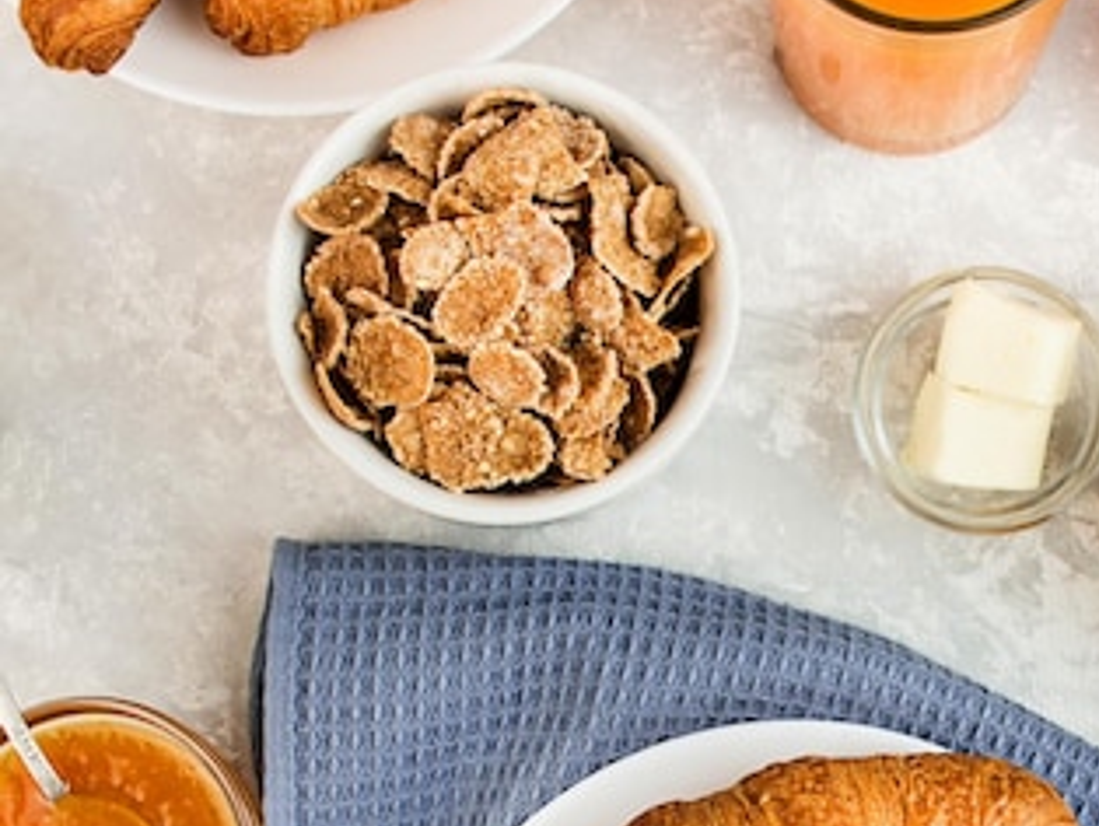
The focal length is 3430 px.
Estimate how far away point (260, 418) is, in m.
0.81
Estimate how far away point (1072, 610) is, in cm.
80.6
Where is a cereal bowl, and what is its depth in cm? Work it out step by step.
Location: (502, 295)
Endpoints: (267, 278), (736, 309)
Apparent size = √((736 - 267)² + (309 - 278)²) = 470 px
Physical size ≈ 10.3 cm
Depth = focal length · physical size / apparent size = 3430 · 10.3 / 470 = 75.2 cm
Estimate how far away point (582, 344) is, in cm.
75.0
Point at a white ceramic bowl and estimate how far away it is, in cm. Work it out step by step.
Location: (628, 141)
Endpoints: (267, 292), (736, 292)
Apparent size = 736 - 267 = 469 px
Physical size ≈ 10.3 cm
Depth = focal length · physical size / apparent size = 3430 · 10.3 / 469 = 75.3 cm
